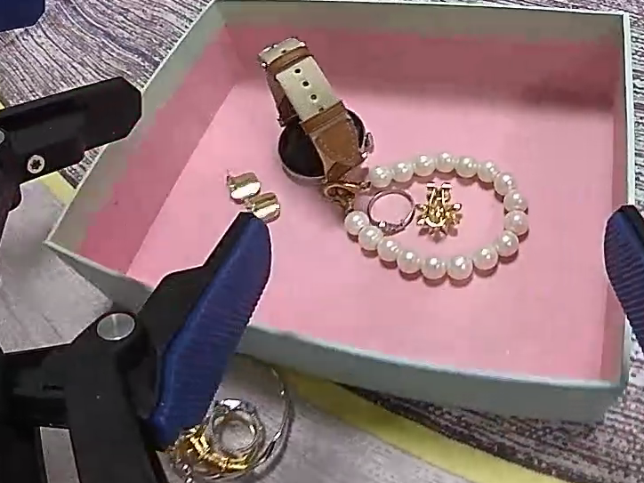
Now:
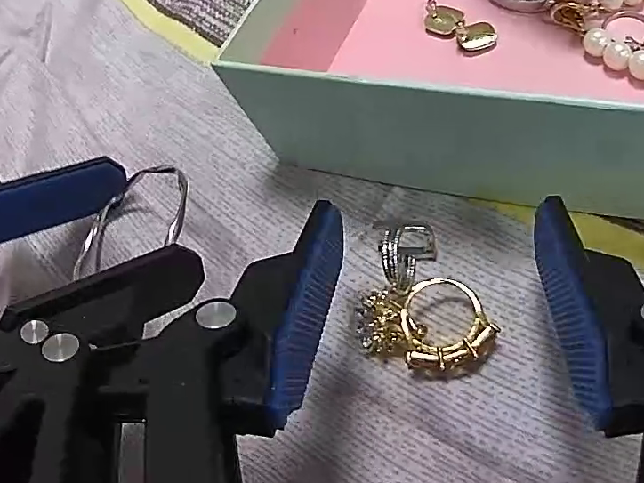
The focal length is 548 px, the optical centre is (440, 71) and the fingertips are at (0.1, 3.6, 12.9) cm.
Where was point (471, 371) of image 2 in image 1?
[248, 480]
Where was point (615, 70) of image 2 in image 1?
[368, 251]
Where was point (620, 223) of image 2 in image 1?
[348, 388]
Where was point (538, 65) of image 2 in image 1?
[309, 239]
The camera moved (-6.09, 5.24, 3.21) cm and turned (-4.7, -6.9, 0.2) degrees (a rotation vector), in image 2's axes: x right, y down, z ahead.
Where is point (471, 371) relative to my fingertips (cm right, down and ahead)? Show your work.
In image 1: (248, 480)
Lens distortion: too large to triangulate
Depth ≈ 12.1 cm
Right of the camera ≈ 0.8 cm
Down from the camera ≈ 7.4 cm
Offset = (right, down, depth) - fingertips = (0.8, 7.4, 12.1) - (0.1, 3.6, 12.9) = (0.7, 3.8, -0.8) cm
Between the fingers? no
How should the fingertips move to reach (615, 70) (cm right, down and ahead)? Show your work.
In image 1: (368, 251)
Lens distortion: small
Corrected for the turn = (368, 251) rotated by (4.7, 6.9, -0.2) degrees = (436, 201)
Parallax in x = 436 - 615 = -179 px
Pixels from centre = 436 - 440 = -4 px
Depth = (focal length × move right - pixels from centre × move ahead) / parallax = (548 × (-6.09) - (-4) × 3.21) / (-179) = (-3337.32 - (-12.84)) / (-179) = -3324.48 / (-179) = 18.6 cm
Right of the camera ≈ 6.2 cm
Down from the camera ≈ 0.0 cm
Offset = (right, down, depth) - fingertips = (6.2, 0.0, 18.6) - (0.1, 3.6, 12.9) = (6.1, -3.6, 5.7) cm
Between the fingers? no
